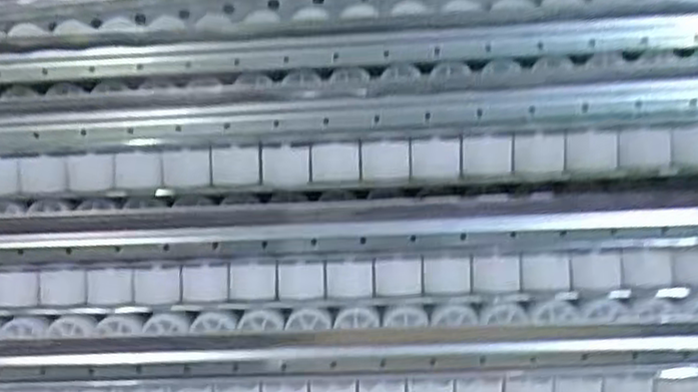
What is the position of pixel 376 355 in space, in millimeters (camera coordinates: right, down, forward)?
(19, 116, 532)

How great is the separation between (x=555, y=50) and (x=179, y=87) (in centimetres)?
27.7

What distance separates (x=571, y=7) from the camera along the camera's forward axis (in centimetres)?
54.9

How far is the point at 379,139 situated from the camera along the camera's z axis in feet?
1.740

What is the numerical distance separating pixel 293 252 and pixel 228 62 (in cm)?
14.9

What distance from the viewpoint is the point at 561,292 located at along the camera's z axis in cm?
54.6

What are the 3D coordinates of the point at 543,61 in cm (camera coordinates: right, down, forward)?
(14.0, -9.7, 53.9)

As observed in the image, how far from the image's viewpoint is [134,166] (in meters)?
0.535

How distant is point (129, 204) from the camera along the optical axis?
0.537m

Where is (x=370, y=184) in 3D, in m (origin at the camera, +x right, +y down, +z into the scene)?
(0.015, -0.008, 0.532)

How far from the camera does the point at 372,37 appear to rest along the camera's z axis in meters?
0.545

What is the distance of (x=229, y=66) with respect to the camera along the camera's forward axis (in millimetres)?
546

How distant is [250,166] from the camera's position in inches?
20.88

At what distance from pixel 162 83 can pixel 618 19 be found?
339mm

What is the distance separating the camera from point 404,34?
1.795 feet

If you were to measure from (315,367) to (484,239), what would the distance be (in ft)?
0.510

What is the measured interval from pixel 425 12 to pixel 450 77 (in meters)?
0.053

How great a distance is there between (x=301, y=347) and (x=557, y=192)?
0.216m
